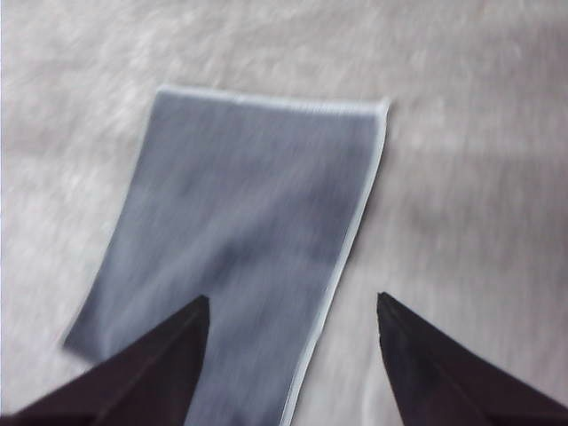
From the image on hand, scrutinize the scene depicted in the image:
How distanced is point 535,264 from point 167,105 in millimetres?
306

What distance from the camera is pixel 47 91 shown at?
49.2cm

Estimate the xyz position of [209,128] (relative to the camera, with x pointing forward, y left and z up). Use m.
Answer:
(0.322, 0.066, 0.067)

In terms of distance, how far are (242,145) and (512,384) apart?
9.91 inches

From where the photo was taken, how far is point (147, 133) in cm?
36.6

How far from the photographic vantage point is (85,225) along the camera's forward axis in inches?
15.30

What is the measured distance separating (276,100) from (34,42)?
0.450 m

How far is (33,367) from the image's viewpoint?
1.277 feet

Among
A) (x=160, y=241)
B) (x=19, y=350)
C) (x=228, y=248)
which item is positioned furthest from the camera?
(x=19, y=350)

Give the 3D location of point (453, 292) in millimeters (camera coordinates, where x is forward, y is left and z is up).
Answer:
(202, -81, -41)

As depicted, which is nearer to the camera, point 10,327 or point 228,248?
point 228,248

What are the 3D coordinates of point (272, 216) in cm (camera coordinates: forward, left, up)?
(27.2, 1.3, -0.4)

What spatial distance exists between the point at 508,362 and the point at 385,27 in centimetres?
20.2

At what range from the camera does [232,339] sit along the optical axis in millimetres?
269

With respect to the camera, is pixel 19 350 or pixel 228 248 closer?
pixel 228 248

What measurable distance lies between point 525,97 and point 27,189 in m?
0.502

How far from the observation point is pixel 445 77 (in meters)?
0.227

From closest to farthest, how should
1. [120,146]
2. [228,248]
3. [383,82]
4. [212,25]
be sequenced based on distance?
[383,82] → [228,248] → [212,25] → [120,146]

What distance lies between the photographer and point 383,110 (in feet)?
0.797

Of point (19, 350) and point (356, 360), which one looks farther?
point (19, 350)

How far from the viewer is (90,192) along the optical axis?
1.301 ft

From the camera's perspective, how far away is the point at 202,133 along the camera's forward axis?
12.82 inches

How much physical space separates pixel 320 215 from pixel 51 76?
429 mm
